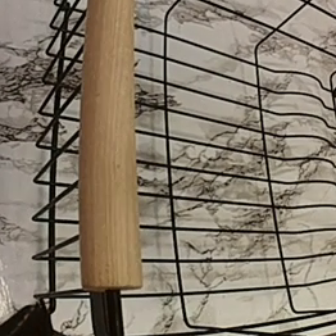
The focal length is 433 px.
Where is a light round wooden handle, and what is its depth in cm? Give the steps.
Location: (112, 49)
Edge pixels: (84, 55), (134, 55)
Size in the image = 134 - 84 = 50 px
Real size ~ 1.8 cm
Distance = focal length * real size / size in the image = 433 * 1.8 / 50 = 15.6 cm
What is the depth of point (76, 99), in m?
0.349
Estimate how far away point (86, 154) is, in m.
0.127
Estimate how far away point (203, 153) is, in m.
0.410
